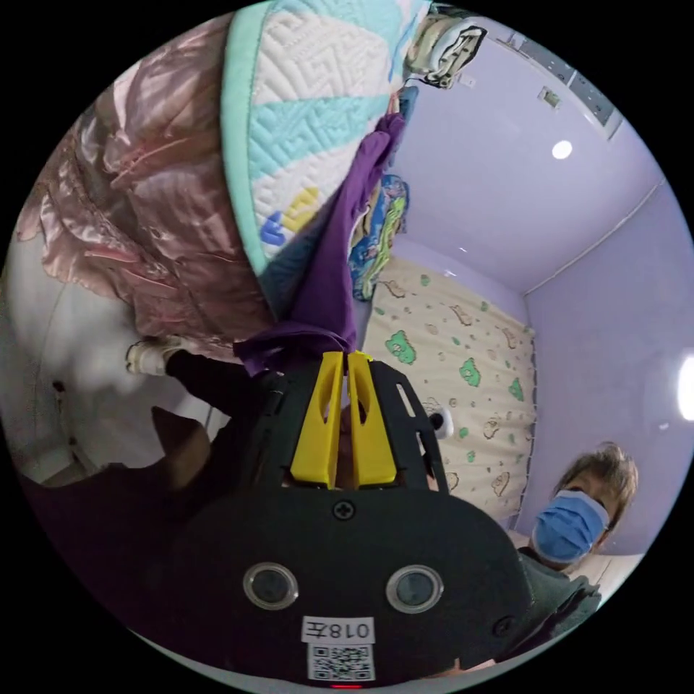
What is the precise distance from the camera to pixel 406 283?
5.036 ft

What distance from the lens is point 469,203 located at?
1.21 meters

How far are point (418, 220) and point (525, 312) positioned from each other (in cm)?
171.5

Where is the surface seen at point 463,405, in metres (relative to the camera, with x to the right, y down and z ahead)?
(0.852, 0.394, 1.365)

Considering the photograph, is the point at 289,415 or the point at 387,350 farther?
the point at 387,350

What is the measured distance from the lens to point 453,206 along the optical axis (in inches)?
50.47

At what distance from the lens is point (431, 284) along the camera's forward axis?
5.203 feet

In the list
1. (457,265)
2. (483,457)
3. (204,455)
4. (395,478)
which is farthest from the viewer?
(457,265)

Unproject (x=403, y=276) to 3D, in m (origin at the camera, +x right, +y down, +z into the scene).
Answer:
(0.432, -0.626, 1.552)

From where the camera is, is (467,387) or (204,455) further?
(467,387)

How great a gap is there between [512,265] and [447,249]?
0.80m

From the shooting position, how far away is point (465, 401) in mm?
1376

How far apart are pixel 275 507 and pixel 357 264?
3.955 feet

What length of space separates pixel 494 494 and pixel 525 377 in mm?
1165

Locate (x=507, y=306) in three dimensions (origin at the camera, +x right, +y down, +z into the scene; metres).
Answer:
(1.741, -0.525, 1.817)

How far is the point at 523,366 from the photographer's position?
1608mm

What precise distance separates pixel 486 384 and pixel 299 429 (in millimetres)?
1806

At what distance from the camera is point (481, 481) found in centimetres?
124.5

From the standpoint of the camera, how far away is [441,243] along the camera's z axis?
66.85 inches

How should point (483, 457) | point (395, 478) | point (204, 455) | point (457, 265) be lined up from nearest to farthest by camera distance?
1. point (395, 478)
2. point (204, 455)
3. point (483, 457)
4. point (457, 265)

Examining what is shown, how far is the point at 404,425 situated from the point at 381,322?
1331 millimetres

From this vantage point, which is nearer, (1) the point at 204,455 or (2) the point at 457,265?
(1) the point at 204,455

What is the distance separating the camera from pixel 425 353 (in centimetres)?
139.9
